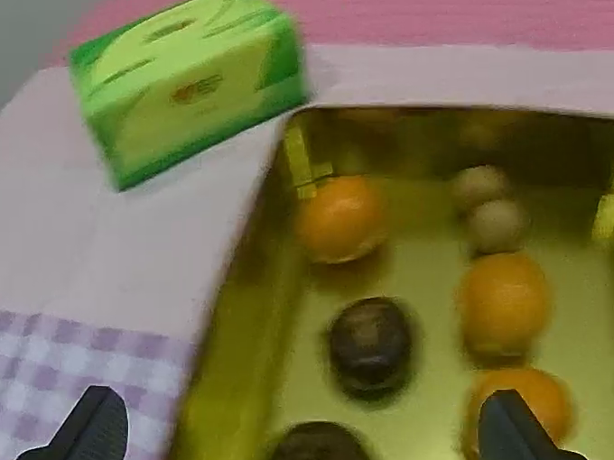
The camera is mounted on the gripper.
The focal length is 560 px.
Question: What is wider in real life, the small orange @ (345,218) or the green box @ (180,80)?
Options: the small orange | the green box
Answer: the green box

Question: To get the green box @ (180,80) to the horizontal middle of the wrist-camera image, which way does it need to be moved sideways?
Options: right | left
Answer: right

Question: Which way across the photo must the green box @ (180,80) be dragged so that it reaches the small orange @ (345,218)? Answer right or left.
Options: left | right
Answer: right

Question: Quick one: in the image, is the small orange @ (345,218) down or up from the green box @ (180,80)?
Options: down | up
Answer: down

